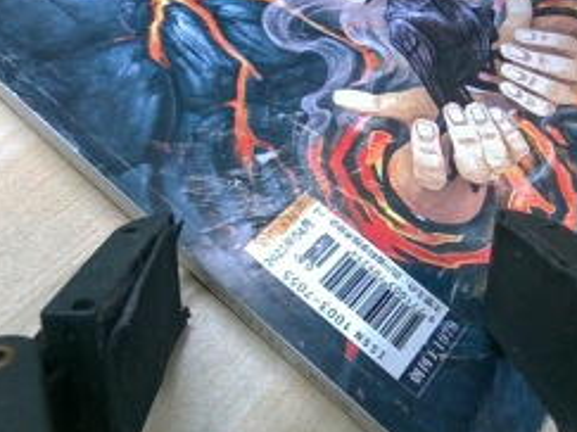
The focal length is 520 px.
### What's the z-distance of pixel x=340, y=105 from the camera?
Close to 5.1 inches.

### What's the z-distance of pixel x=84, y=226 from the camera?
Close to 4.5 inches.

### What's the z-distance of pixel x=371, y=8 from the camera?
Close to 6.0 inches.

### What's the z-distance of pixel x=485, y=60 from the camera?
Close to 5.8 inches.

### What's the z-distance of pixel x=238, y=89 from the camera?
Close to 5.1 inches.

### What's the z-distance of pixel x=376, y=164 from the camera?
Close to 4.8 inches.

